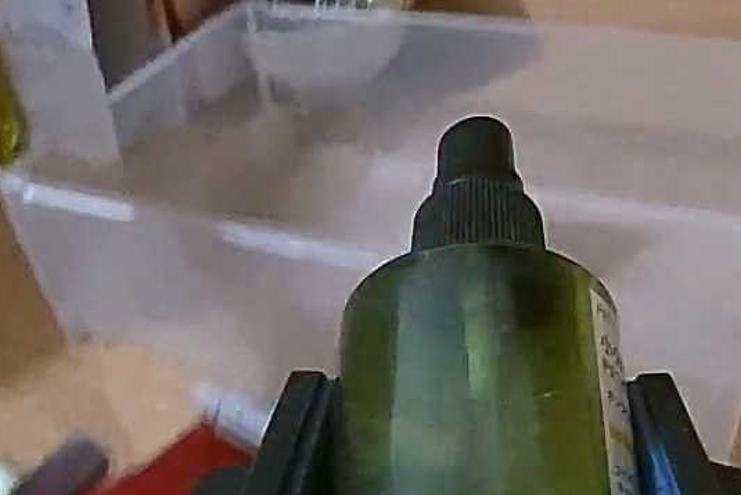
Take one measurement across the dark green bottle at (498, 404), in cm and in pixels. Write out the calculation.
Actual size ≈ 3.6 cm
Edge pixels: (338, 404), (626, 404)
Size in the image = 626 − 338 = 288 px
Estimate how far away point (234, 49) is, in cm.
38.2
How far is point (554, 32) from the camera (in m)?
0.337
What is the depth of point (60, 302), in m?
0.301
